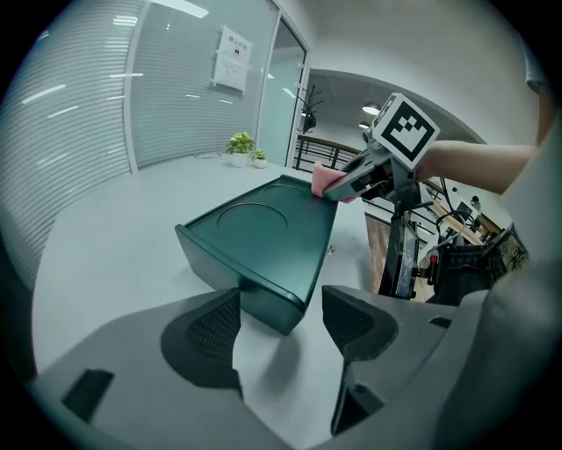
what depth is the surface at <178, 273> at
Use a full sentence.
Relative to the camera, the surface at <178, 273> sits at a depth of 14.0 cm.
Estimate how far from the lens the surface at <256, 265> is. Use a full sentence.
The surface at <256, 265> has a depth from the camera of 10.1 cm.
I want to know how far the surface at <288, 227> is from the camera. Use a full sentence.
Looking through the camera, the surface at <288, 227> is about 14.8 cm away.
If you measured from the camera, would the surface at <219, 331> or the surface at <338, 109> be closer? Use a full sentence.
Of the surface at <219, 331> and the surface at <338, 109>, nearest the camera position is the surface at <219, 331>.
